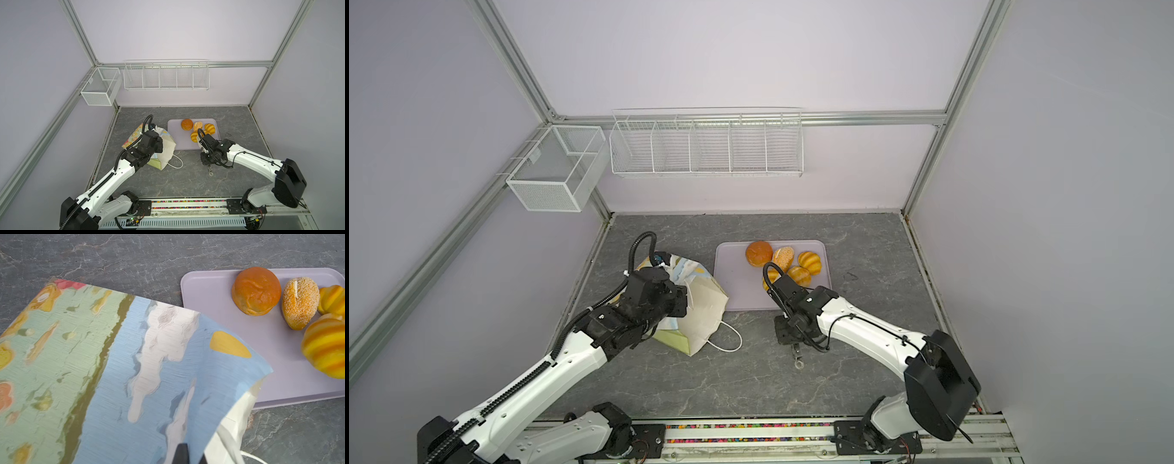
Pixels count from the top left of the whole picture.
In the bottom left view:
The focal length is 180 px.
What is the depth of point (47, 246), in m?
0.383
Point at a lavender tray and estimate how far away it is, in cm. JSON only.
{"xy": [217, 305], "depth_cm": 36.1}
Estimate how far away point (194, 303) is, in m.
0.357
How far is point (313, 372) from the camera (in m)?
0.326
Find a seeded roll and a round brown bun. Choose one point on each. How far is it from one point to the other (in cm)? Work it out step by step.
Seeded roll: at (300, 302), depth ~ 32.9 cm
Round brown bun: at (256, 290), depth ~ 32.9 cm
Gap in the image plane ~ 8.4 cm
Depth gap = 32.9 - 32.9 = 0.0 cm
Distance = sqrt(gap in the image plane**2 + depth gap**2) = sqrt(8.4**2 + 0.0**2) = 8.4 cm
